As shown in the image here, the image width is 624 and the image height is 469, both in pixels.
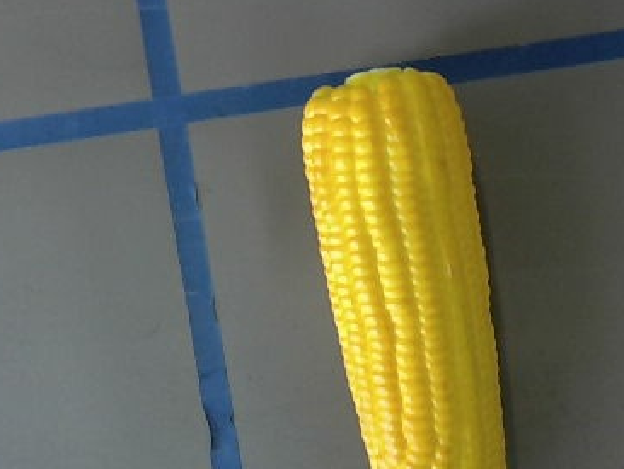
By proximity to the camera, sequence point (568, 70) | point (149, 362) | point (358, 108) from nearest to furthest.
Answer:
1. point (358, 108)
2. point (568, 70)
3. point (149, 362)

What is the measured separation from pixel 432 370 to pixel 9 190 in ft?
0.508

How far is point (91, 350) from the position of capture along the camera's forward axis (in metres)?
0.283

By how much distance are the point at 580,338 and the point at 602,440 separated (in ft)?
0.125

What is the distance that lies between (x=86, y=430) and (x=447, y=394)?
0.428 ft

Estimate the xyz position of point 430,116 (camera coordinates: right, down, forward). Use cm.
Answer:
(3.4, -3.4, 22.6)

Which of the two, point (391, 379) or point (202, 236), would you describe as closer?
point (391, 379)

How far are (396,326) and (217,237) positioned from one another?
76 mm

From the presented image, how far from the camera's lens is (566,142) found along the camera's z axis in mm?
264

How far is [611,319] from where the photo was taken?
27.0 centimetres

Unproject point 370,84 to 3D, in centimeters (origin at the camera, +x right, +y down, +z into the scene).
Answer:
(1.7, -4.4, 22.9)

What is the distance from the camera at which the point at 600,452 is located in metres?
0.275

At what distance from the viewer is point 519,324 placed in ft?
0.895

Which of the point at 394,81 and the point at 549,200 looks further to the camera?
the point at 549,200

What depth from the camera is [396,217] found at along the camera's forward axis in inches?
8.96

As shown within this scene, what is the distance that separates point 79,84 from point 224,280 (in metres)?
0.082

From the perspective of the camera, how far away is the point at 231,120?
271 mm

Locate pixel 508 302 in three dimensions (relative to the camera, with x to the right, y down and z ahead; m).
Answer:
(0.069, 0.024, 0.272)

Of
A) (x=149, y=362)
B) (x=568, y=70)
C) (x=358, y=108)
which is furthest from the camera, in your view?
(x=149, y=362)

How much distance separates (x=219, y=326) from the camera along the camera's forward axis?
27.9 centimetres

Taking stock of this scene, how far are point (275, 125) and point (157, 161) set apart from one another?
0.042m

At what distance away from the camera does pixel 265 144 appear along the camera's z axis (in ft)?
0.889
